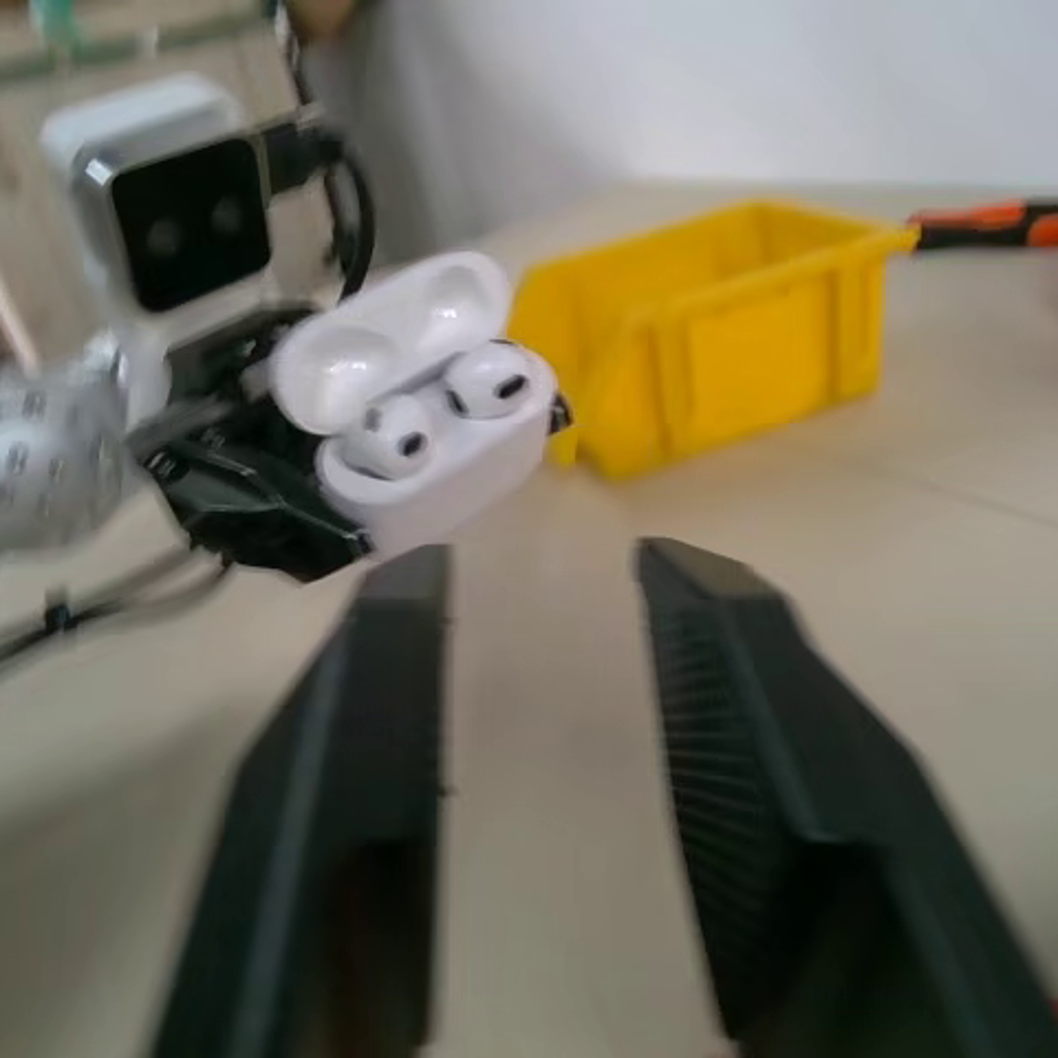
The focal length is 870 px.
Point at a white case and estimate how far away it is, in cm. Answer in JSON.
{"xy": [386, 342], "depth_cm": 17.4}
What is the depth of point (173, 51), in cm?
94.2
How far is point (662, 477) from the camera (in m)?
0.422
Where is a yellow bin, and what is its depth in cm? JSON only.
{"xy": [715, 329], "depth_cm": 37.3}
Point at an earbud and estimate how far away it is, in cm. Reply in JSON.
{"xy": [490, 375], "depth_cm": 18.0}
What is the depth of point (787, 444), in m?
0.429
